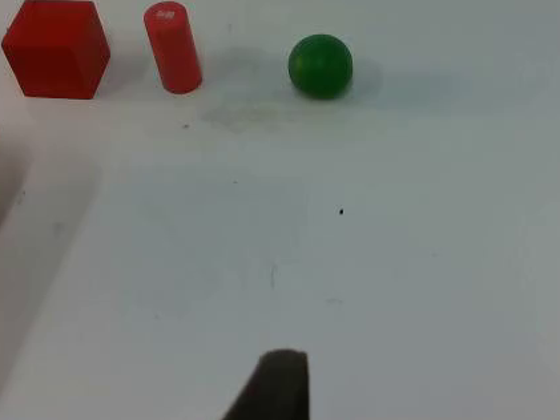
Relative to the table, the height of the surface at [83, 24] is 5 cm.
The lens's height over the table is 39 cm.
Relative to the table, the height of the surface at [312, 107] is 0 cm.
